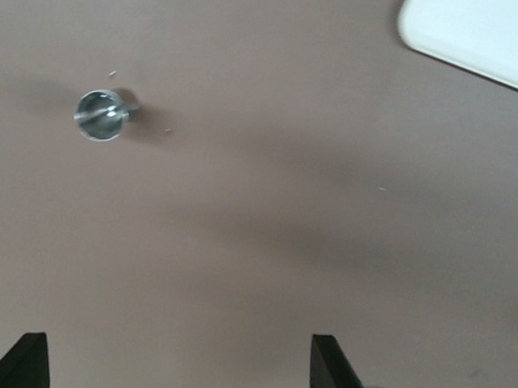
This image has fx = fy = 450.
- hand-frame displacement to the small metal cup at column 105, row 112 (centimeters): 9 to the left / 12 up / 28 forward
